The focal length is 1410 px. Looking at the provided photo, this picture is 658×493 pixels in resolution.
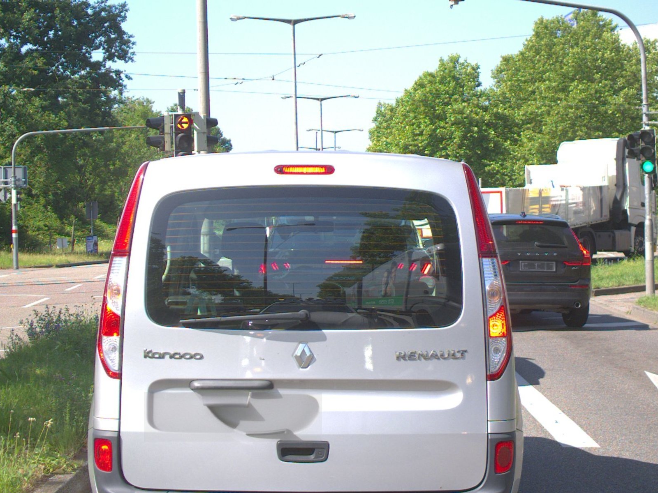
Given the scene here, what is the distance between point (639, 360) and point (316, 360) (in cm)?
1081

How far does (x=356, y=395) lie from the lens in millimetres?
5365

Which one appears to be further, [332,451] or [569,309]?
[569,309]

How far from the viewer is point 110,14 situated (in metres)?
74.9

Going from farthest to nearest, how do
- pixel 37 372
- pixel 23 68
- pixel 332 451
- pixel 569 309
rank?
pixel 23 68
pixel 569 309
pixel 37 372
pixel 332 451

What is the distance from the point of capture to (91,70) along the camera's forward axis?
72.9 meters

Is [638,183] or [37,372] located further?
[638,183]

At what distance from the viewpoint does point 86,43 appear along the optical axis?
2898 inches

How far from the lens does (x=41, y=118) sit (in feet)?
221

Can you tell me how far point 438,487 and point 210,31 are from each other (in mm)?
19173

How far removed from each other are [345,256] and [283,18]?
181 ft

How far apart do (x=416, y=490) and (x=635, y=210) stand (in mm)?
40670

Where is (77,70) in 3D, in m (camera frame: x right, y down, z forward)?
(-13.15, -9.19, 73.77)

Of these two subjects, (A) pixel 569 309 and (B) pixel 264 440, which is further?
(A) pixel 569 309

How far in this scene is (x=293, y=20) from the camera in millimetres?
59683

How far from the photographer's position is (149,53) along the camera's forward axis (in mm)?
74910

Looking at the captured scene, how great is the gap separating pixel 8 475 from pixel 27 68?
64.0 meters

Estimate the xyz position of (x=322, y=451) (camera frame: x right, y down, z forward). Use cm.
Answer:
(-3, 77, 529)

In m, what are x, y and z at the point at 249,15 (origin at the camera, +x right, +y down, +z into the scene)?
(-3.39, -9.70, 59.58)

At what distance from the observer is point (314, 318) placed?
5330mm

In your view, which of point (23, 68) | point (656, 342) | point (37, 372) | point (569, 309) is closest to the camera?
point (37, 372)

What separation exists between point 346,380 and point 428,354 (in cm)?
33

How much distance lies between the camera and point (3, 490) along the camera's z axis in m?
5.42
